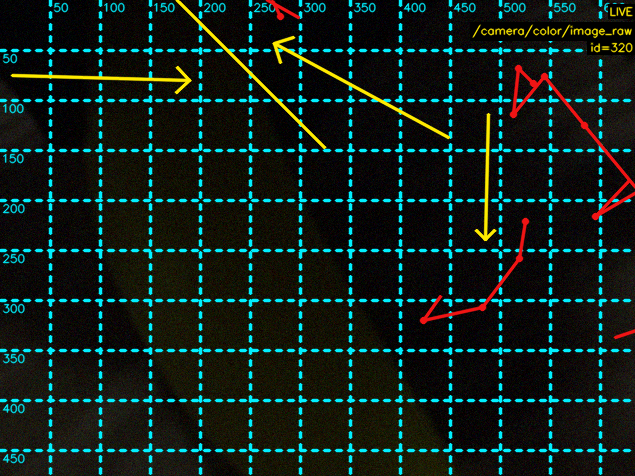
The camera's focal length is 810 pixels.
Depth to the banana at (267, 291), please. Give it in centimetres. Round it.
around 10 cm
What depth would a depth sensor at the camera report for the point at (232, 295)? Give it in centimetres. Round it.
around 10 cm
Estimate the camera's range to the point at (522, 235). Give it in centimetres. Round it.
around 15 cm
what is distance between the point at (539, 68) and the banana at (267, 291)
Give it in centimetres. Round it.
around 9 cm
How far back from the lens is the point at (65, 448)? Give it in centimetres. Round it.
around 13 cm
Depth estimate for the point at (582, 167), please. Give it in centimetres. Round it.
around 16 cm
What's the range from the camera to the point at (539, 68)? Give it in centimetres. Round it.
around 16 cm
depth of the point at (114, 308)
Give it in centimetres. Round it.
around 14 cm
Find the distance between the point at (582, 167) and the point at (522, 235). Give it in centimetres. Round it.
around 2 cm
